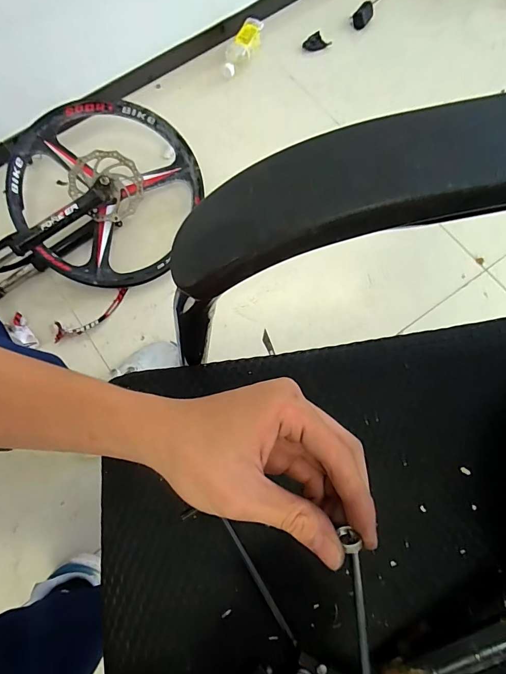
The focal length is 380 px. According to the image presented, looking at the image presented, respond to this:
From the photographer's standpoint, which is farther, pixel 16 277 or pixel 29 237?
pixel 16 277

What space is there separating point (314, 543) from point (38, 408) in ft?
0.54

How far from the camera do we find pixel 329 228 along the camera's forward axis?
0.517ft

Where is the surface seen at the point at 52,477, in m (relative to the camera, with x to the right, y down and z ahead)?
(-0.393, 0.277, 0.720)

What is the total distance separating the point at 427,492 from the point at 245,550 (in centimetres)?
15.1

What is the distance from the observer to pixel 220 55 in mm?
1074

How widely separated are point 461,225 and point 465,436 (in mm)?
656

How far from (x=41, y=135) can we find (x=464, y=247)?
3.095 feet

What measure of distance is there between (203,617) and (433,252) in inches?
32.44

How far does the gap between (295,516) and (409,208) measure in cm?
14.9

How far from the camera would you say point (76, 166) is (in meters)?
0.83

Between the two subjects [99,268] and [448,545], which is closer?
[448,545]

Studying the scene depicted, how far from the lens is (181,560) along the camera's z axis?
28.2cm

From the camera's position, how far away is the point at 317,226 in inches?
6.17

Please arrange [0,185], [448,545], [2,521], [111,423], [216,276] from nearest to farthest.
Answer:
1. [216,276]
2. [111,423]
3. [448,545]
4. [2,521]
5. [0,185]

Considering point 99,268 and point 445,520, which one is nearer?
point 445,520

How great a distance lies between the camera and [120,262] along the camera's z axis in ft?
3.42

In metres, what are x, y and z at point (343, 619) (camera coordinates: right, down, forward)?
(0.067, 0.212, 0.277)

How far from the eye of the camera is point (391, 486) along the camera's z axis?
307mm

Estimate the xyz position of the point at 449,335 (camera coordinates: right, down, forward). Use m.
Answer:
(0.178, 0.000, 0.357)

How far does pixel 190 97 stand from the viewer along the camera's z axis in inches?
42.83

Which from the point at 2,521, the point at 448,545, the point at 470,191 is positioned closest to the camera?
the point at 470,191

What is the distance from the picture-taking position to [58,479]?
0.71 metres
